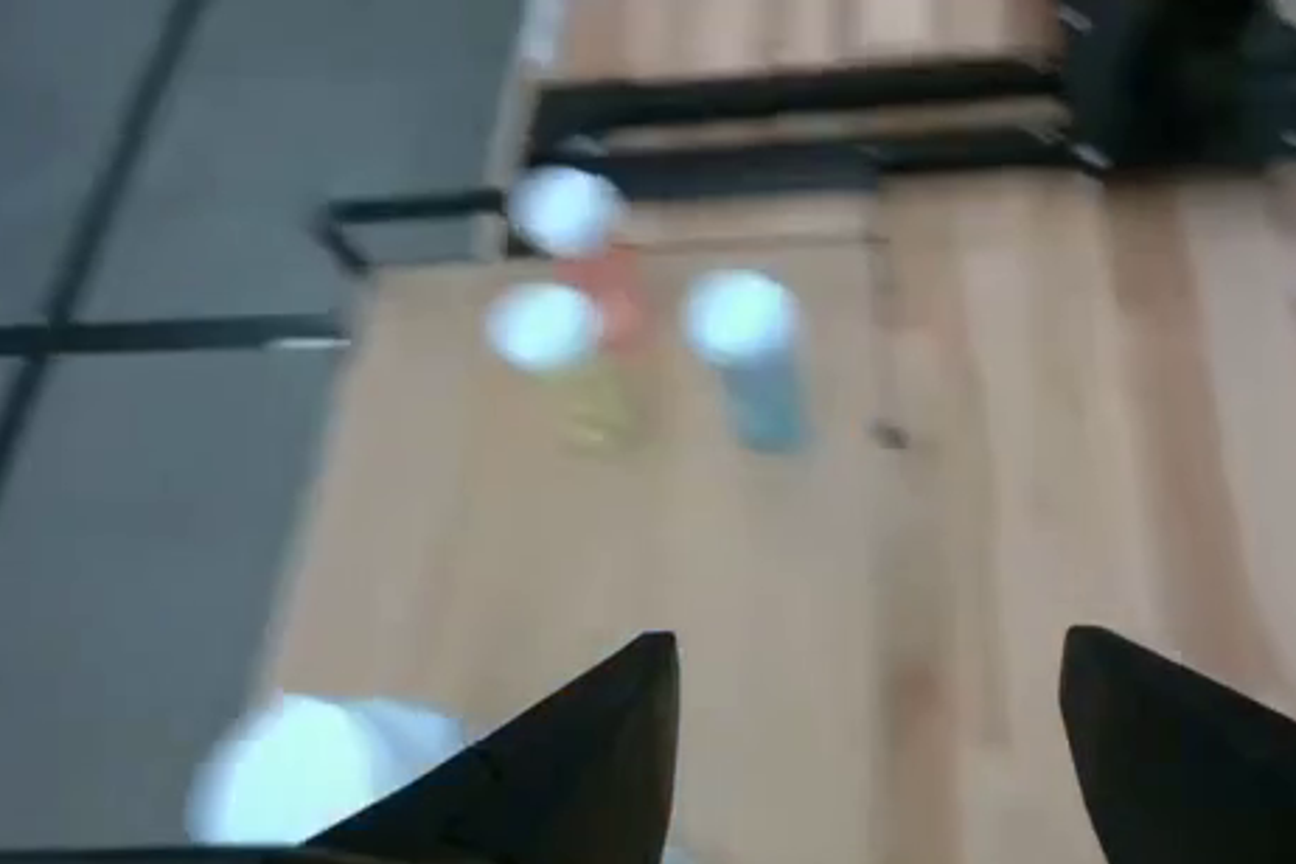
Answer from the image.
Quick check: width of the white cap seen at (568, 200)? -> Best guess: 3.2 centimeters.
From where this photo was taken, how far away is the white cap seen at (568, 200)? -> Around 27.2 centimeters.
